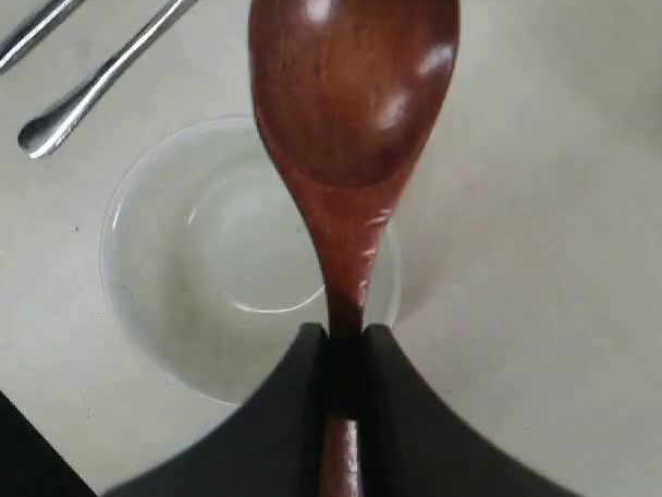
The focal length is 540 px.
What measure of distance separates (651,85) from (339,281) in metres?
0.211

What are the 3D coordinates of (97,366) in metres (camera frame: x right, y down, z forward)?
(-0.129, 0.065, 0.301)

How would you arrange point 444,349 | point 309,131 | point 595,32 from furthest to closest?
point 444,349 → point 595,32 → point 309,131

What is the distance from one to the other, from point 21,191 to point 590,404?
315 mm

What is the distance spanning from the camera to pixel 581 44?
0.244 m

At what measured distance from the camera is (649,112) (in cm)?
24.7

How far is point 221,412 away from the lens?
11.76 inches

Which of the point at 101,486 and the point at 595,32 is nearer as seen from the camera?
the point at 595,32

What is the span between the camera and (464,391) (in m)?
0.283

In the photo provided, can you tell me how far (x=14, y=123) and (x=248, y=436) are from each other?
0.887 ft

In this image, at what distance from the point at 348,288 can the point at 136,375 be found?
0.737 ft

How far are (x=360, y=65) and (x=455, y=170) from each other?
0.532 ft

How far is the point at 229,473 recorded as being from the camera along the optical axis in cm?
6.2

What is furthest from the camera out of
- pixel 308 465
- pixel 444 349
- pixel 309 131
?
pixel 444 349

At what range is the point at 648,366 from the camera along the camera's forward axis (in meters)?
0.271

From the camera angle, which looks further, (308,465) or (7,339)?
(7,339)

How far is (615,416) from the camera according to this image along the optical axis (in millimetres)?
278

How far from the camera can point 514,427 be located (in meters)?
0.285

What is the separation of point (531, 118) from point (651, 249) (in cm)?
8.5

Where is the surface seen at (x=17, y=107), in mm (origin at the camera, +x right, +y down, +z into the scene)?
(-161, -72, 275)

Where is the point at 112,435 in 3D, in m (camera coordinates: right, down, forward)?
(-0.123, 0.105, 0.309)

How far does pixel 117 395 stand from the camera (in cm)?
30.3

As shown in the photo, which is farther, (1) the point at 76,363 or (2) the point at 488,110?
(1) the point at 76,363
